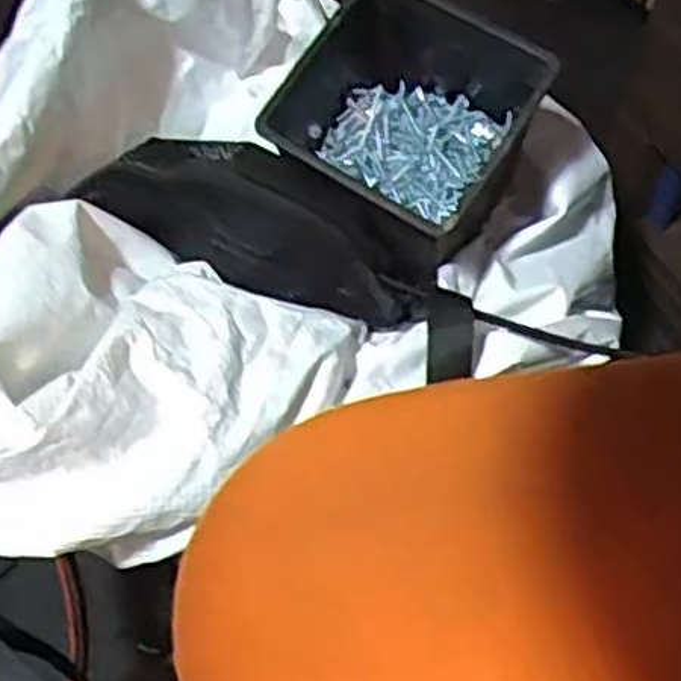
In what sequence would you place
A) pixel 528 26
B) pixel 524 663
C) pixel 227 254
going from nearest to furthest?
pixel 524 663
pixel 227 254
pixel 528 26

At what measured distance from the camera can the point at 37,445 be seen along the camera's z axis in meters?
0.437

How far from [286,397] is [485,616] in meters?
0.237

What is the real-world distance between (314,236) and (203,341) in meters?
0.094

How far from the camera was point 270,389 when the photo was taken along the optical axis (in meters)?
0.503

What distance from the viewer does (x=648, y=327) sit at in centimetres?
80.6

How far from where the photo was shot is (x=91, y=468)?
461 millimetres

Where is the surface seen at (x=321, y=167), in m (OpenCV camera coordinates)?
(-0.010, -0.095, 0.549)

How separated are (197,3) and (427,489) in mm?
441

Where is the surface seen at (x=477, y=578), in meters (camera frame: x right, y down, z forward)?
(0.039, 0.068, 0.283)

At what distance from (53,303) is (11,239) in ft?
0.124

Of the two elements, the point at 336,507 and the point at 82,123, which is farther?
the point at 82,123

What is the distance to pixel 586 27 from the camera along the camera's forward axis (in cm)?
115.1

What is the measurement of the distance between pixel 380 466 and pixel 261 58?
16.55 inches

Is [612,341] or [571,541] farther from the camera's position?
[612,341]

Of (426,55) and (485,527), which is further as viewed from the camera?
(426,55)

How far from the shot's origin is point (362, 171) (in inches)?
24.43

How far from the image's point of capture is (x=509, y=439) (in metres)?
0.297

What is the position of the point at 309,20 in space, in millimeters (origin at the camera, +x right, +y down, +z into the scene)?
(-19, -192, 605)

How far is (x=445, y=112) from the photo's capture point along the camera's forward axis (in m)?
0.633

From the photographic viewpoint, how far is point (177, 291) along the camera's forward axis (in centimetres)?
52.6

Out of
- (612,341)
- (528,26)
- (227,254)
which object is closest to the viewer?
(227,254)

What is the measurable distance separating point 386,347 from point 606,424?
255 mm
